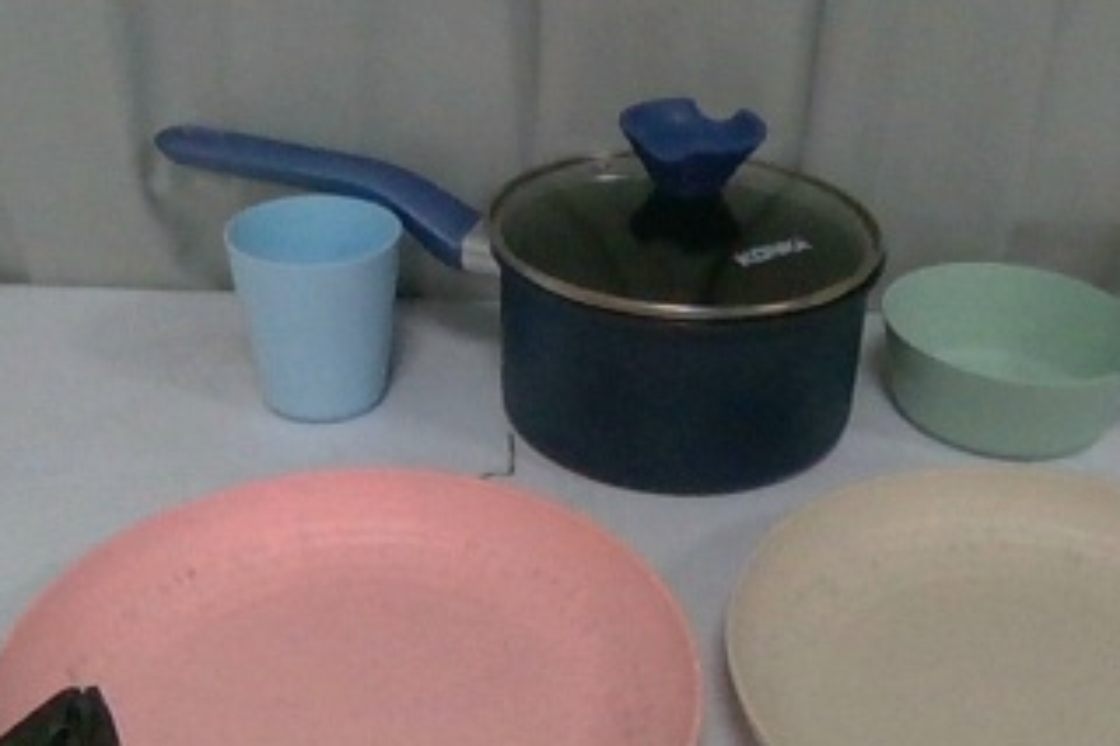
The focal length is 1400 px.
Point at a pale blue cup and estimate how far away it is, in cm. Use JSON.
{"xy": [309, 257], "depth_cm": 63.5}
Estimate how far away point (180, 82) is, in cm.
65.2
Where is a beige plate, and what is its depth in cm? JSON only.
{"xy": [1009, 677], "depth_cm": 48.0}
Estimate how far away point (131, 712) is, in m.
0.458
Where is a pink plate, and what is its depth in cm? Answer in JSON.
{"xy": [404, 695], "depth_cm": 46.9}
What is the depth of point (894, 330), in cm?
61.8
